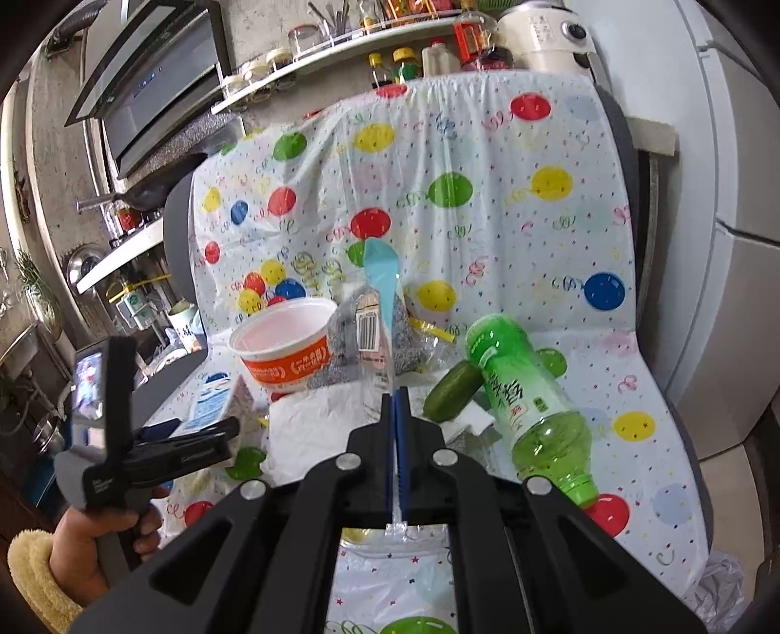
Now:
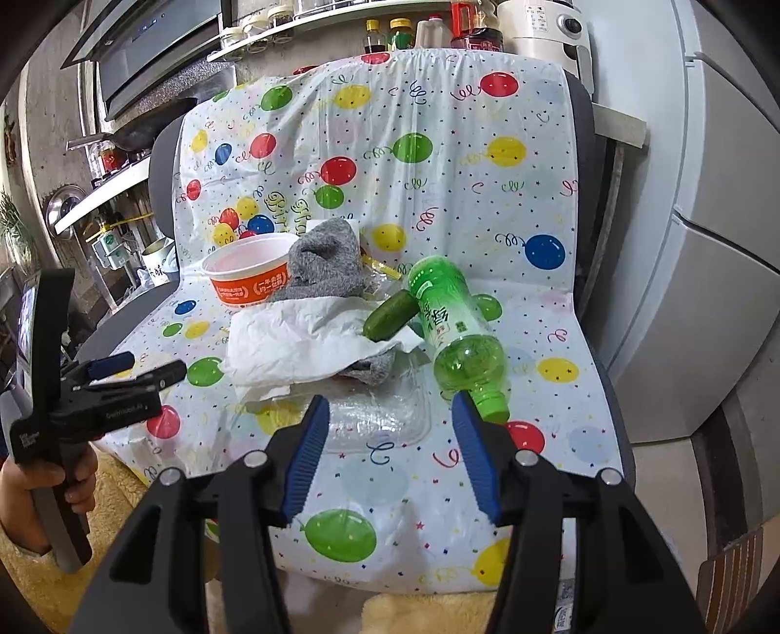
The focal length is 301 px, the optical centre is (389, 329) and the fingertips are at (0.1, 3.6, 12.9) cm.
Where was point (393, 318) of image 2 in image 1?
[457, 395]
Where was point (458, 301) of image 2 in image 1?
[531, 369]
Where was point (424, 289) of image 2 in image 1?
[488, 358]
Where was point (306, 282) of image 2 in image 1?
[352, 360]
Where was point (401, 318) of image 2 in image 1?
[466, 394]
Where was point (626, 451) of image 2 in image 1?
[706, 502]
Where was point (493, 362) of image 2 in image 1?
[572, 434]
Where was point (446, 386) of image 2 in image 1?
[522, 466]
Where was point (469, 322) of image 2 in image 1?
[549, 398]
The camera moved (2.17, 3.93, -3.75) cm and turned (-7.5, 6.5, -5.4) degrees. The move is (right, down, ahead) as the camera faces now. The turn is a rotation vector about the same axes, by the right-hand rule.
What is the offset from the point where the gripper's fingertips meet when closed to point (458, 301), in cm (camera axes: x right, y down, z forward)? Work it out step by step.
Same point in image 1: (531, 369)
Lens distortion: too large to triangulate
Depth by eye ≈ 27.9 cm
Right of the camera = (x - centre x) * depth / focal length = (458 - 389) * 27.9 / 301 = 6.4 cm
Down from the camera = (y - centre y) * depth / focal length = (301 - 329) * 27.9 / 301 = -2.6 cm
From the fingertips = (right, down, depth) - fingertips = (6.4, -2.6, 27.9) - (0.1, 3.6, 12.9) = (6.3, -6.2, 15.0) cm
If I closed now, would that point be between the fingertips? no
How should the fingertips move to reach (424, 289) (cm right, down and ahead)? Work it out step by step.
Same point in image 1: (488, 358)
Lens distortion: small
With the camera's turn undone = (488, 358) rotated by (7.5, -6.5, 5.4) degrees = (450, 326)
Disparity in y = 326 - 289 = 37 px
Pixels from centre = 326 - 329 = -3 px
Depth = (focal length * move down - pixels from centre * move ahead) / disparity = (301 * 3.93 - (-3) * (-3.75)) / 37 = (1182.93 - 11.25) / 37 = 1171.68 / 37 = 31.7 cm
Right of the camera = (x - centre x) * depth / focal length = (424 - 389) * 31.7 / 301 = 3.7 cm
Down from the camera = (y - centre y) * depth / focal length = (289 - 329) * 31.7 / 301 = -4.2 cm
From the fingertips = (right, down, depth) - fingertips = (3.7, -4.2, 31.7) - (0.1, 3.6, 12.9) = (3.6, -7.8, 18.8) cm
If I closed now, would that point be between the fingertips? no
